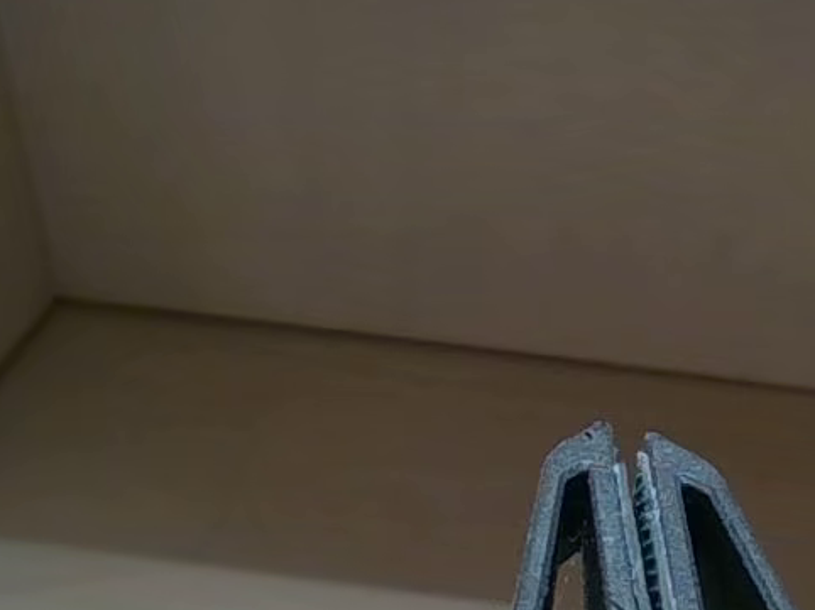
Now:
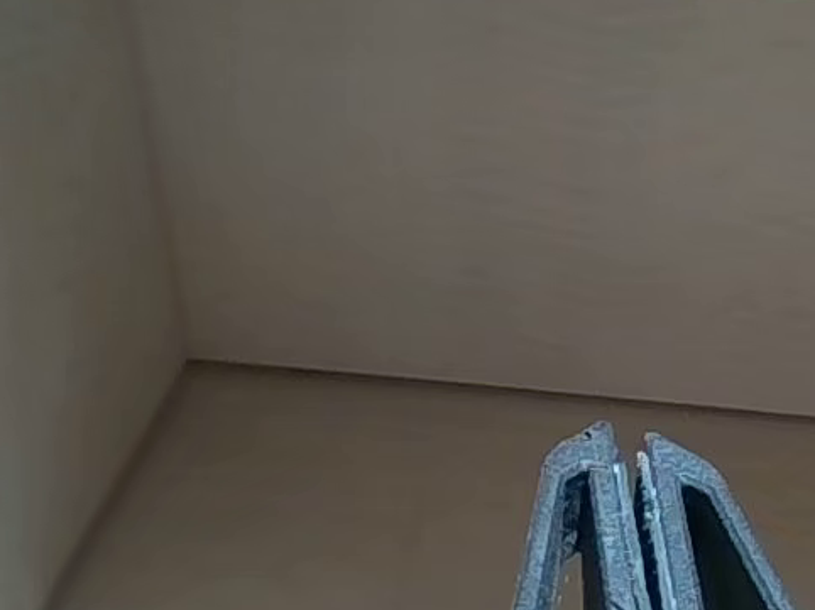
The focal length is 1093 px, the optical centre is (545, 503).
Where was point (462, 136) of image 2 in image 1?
[298, 83]
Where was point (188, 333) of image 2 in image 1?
[55, 272]
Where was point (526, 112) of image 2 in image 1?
[356, 61]
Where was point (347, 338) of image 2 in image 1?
[205, 280]
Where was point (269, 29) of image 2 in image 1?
out of view
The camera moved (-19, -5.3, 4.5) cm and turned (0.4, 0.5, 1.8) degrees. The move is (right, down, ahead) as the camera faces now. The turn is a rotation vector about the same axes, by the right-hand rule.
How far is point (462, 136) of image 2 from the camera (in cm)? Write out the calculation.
In image 1: (298, 83)
Lens distortion: small
Corrected for the turn = (298, 83) rotated by (-0.4, -0.5, -1.8) degrees = (276, 99)
Parallax in x = 276 - 462 = -186 px
Pixels from centre = 276 - 545 = -269 px
Depth = (focal length * move right - pixels from centre * move ahead) / parallax = (1093 * (-19) - (-269) * 4.5) / (-186) = (-20767 - (-1210.5)) / (-186) = -19556.5 / (-186) = 105.1 cm
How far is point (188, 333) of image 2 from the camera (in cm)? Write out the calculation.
In image 1: (55, 272)
Lens distortion: small
Corrected for the turn = (55, 272) rotated by (-0.4, -0.5, -1.8) degrees = (37, 295)
Parallax in x = 37 - 188 = -151 px
Pixels from centre = 37 - 545 = -508 px
Depth = (focal length * move right - pixels from centre * move ahead) / parallax = (1093 * (-19) - (-508) * 4.5) / (-151) = (-20767 - (-2286)) / (-151) = -18481 / (-151) = 122.4 cm
